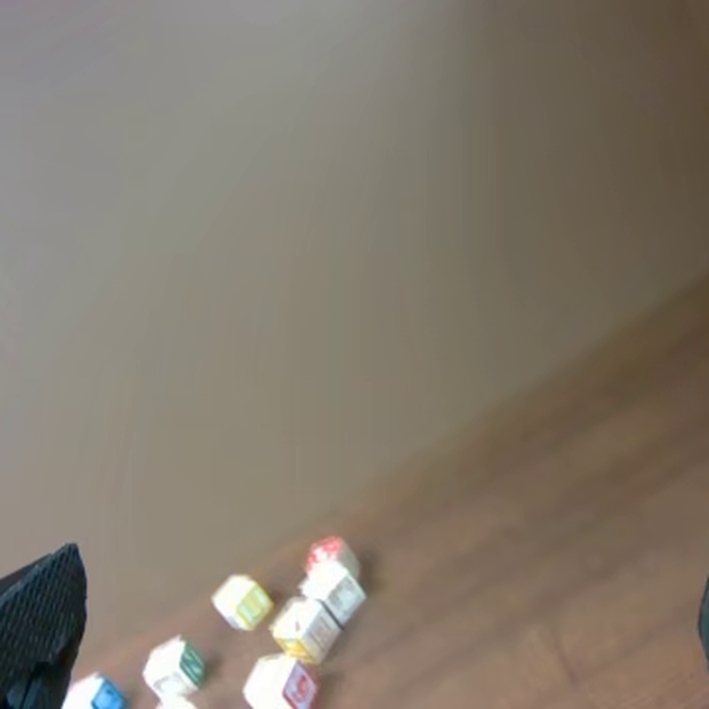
<question>Relative to the gripper's current aim, how far over and up or down is the cream cube at pixel column 278, row 682? Use a full sentence.</question>
<answer>To center the cream cube at pixel column 278, row 682 on the tool axis, the gripper moves 75 millimetres left and 292 millimetres down.</answer>
<question>Could you tell me how far to the left or right the football cube at pixel column 306, row 629 is from the fingers? Use a full sentence.</question>
<answer>The TCP must translate sideways to align with the football cube at pixel column 306, row 629, by 63 millimetres left.</answer>
<question>Am I supposed to move up or down in my camera frame to point at the football cube at pixel column 306, row 629? Use a full sentence.</question>
<answer>As shown by the wrist cam, the gripper reaches the football cube at pixel column 306, row 629 in aim by moving down.</answer>
<question>How far ahead of your fingertips is the cream cube at pixel column 278, row 682, counting only the way the gripper faces? Use a full sentence.</question>
<answer>Measured along the approach axis, the fingertips are short of the cream cube at pixel column 278, row 682 by 212 millimetres.</answer>
<question>find the forward offset of the football cube at pixel column 306, row 629 from the fingertips along the approach axis
Use a full sentence.</question>
<answer>The axial distance from the jaws to the football cube at pixel column 306, row 629 is 255 millimetres.</answer>
